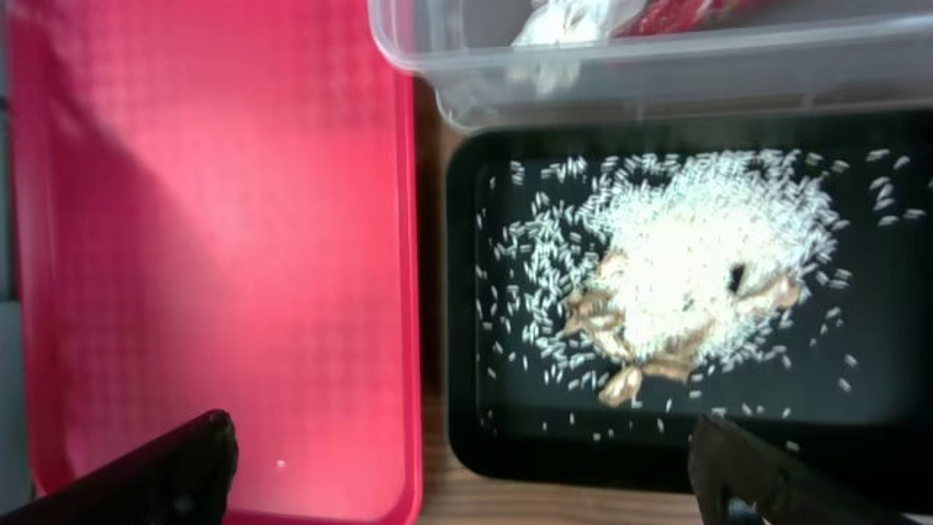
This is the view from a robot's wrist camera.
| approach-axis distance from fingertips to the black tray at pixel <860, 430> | 11.9 cm |
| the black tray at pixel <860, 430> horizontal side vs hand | Right |
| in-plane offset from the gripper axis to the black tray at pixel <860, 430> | 21.2 cm to the right, 11.5 cm down |
